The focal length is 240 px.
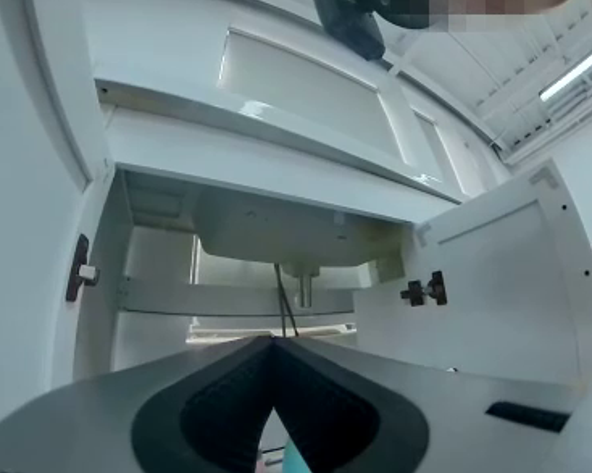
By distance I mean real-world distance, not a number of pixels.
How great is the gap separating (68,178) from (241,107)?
0.242 m

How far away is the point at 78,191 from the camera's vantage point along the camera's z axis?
0.167 meters

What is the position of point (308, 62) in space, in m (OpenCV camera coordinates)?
(0.132, -1.510, 1.799)

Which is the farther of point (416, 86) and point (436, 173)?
point (416, 86)

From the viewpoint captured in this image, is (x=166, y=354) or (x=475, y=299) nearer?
(x=475, y=299)

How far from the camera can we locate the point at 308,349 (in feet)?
0.326

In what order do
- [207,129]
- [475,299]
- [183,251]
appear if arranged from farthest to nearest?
1. [183,251]
2. [475,299]
3. [207,129]

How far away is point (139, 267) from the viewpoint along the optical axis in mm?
597

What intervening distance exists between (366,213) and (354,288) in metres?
0.530

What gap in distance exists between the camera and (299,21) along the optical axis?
1.681 meters

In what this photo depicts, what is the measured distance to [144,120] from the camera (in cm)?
26.7

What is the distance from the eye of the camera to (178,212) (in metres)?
0.571

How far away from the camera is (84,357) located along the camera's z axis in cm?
26.3

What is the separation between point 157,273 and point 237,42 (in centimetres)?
178.6

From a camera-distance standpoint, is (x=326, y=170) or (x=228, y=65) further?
(x=228, y=65)

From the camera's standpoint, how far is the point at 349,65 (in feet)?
6.265

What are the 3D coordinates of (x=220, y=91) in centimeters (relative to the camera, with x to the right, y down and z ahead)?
(-10.7, -20.8, 30.0)

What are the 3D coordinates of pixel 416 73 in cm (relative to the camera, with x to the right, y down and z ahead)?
(132.6, -171.2, 212.8)

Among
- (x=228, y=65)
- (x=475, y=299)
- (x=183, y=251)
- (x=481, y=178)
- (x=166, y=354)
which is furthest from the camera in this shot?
(x=481, y=178)

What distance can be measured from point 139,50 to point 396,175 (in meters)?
1.313

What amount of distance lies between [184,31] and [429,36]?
7.573ft

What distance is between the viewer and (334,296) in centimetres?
84.2

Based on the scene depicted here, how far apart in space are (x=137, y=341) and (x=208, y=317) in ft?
0.663
